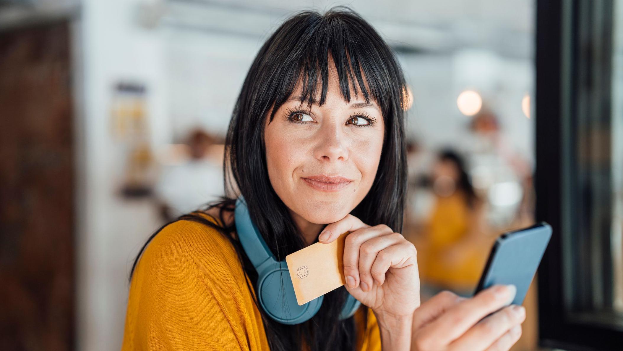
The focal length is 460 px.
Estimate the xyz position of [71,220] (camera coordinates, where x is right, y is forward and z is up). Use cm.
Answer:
(-176, 341, -33)

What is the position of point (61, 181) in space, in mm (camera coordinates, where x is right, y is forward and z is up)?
(-1867, 3453, -47)

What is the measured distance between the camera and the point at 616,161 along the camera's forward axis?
4.41 ft

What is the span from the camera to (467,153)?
775cm

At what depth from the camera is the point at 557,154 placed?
126 cm

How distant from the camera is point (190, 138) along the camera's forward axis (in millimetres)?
4434

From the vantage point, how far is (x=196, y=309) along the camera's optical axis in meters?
0.90

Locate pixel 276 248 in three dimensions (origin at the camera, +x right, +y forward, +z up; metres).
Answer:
(-0.08, 1.06, -0.17)

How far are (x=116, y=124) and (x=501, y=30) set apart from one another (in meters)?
5.21

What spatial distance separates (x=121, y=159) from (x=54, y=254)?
90 centimetres

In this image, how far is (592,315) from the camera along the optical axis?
1241 mm

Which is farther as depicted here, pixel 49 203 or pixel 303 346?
pixel 49 203

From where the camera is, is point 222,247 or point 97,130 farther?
point 97,130

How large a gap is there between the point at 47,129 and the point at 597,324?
3.65 metres

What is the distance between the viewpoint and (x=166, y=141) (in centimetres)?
489

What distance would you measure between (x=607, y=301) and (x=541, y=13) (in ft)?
2.73

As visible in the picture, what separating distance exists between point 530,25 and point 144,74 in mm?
4572

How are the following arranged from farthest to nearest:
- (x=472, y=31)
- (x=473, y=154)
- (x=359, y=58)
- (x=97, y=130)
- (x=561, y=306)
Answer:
(x=473, y=154), (x=472, y=31), (x=97, y=130), (x=561, y=306), (x=359, y=58)

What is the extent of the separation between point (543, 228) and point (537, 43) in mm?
629

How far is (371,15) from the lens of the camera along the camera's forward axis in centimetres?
512

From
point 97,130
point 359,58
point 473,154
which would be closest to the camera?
point 359,58

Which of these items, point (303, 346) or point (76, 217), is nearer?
point (303, 346)

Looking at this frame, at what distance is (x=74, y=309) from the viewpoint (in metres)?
3.41
